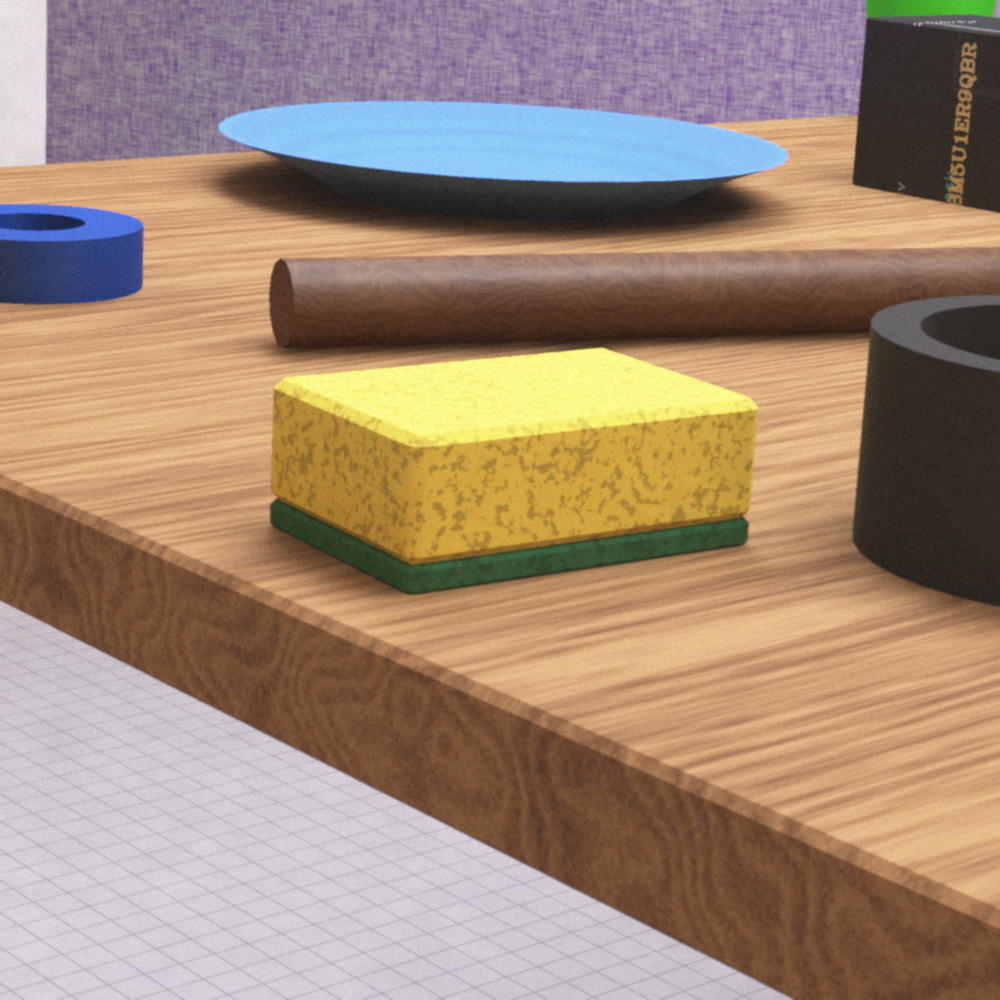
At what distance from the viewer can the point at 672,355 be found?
0.761 m

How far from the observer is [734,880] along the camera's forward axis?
43.1 centimetres

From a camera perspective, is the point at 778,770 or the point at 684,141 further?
the point at 684,141

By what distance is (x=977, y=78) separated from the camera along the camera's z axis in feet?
3.469

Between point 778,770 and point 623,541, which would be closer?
point 778,770

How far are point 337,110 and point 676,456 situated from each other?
58.9cm

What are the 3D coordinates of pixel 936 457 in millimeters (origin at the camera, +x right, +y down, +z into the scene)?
(89, -9, 542)

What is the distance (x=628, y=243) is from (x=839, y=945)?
55.3cm

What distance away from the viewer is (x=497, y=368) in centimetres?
58.0

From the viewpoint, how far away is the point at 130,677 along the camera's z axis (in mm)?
2755

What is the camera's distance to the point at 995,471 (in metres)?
0.533

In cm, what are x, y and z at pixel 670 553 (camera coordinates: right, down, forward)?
(3.6, 1.1, 56.0)

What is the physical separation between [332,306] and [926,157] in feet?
1.390

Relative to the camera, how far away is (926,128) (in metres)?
1.080

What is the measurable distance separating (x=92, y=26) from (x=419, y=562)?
12.526 feet

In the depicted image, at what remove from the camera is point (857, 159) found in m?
1.109

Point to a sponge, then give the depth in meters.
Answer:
[509,467], 0.530 meters

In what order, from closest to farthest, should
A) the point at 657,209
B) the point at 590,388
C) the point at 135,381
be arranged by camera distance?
the point at 590,388
the point at 135,381
the point at 657,209
